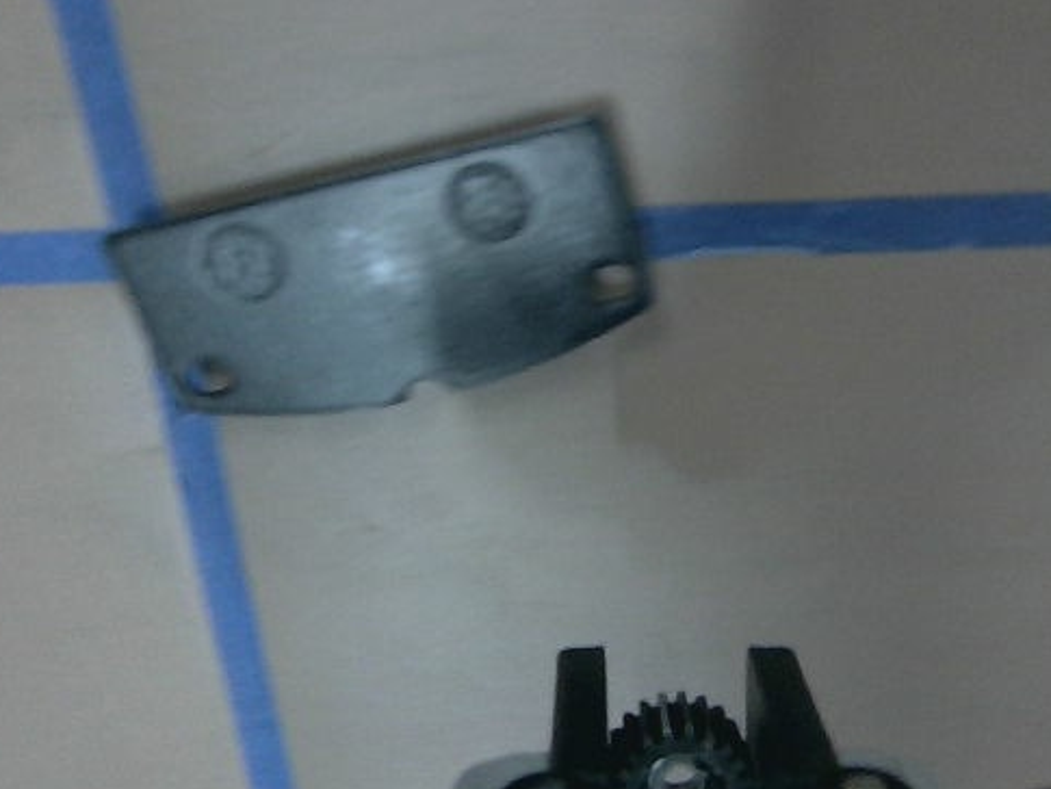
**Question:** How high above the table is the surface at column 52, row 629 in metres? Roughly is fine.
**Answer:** 0.00 m

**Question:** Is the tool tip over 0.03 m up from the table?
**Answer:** yes

